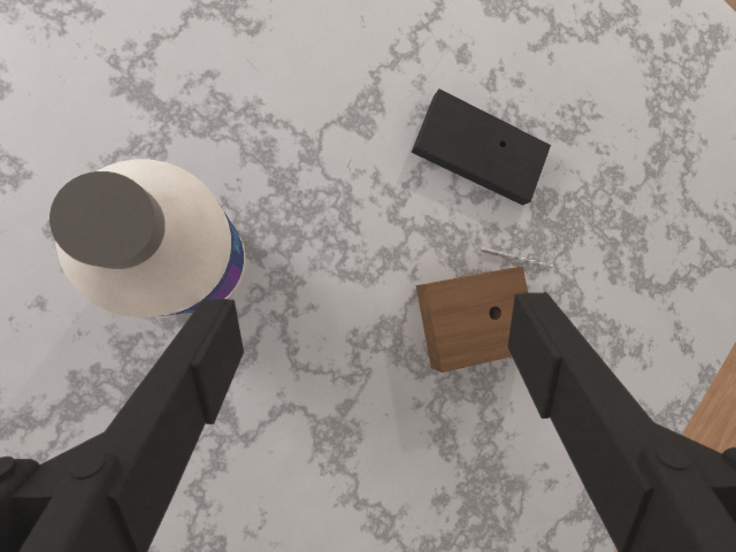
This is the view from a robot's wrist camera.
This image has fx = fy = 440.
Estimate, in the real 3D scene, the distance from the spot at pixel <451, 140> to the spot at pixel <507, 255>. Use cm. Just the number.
8.9

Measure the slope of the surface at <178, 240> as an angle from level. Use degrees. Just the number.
55

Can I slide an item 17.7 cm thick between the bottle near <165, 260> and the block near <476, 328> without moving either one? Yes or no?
no

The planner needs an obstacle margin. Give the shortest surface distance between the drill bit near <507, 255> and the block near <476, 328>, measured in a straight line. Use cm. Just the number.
0.7

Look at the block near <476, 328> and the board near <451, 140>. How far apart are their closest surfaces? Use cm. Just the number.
4.8

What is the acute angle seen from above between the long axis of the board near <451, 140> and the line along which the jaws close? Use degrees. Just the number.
23

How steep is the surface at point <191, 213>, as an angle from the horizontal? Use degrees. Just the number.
55

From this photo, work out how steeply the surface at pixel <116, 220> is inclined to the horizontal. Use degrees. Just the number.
0

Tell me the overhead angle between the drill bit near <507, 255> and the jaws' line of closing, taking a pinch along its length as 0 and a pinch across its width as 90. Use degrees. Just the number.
13

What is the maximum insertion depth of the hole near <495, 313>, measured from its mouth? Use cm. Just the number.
1.1

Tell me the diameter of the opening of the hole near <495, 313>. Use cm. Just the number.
0.9

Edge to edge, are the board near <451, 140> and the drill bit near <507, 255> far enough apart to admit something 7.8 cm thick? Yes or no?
no

